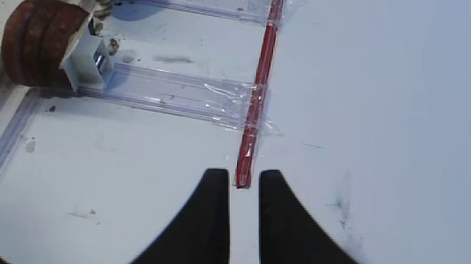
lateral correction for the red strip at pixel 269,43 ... right
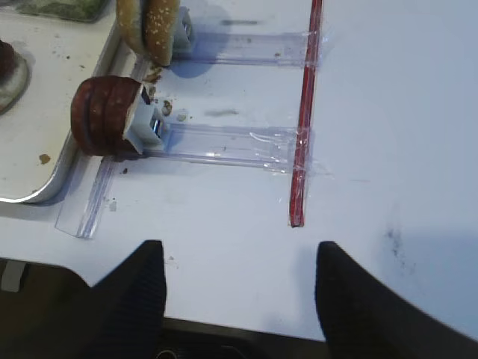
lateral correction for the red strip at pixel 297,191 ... right
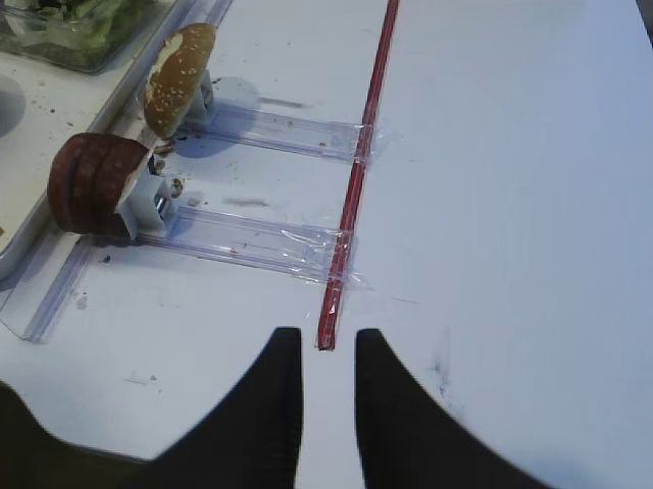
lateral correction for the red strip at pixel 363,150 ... right
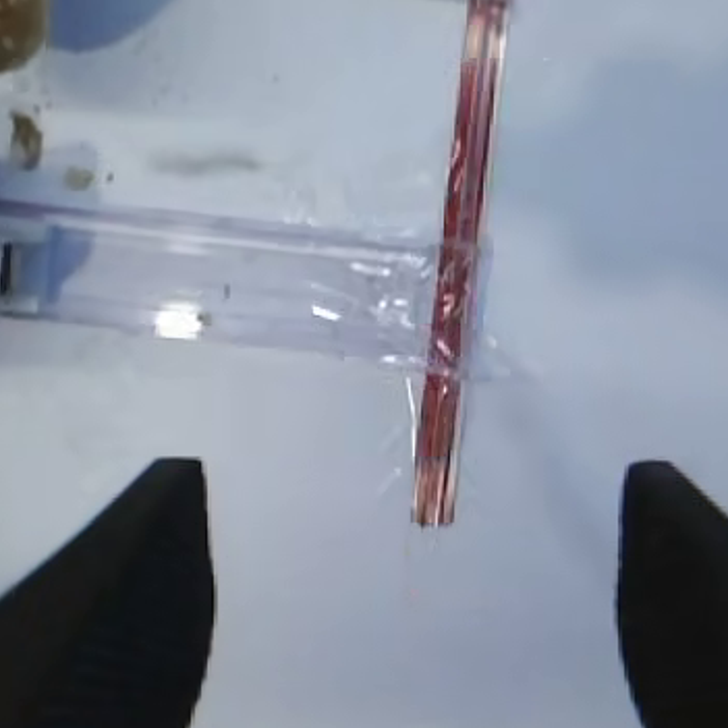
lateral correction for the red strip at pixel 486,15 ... right
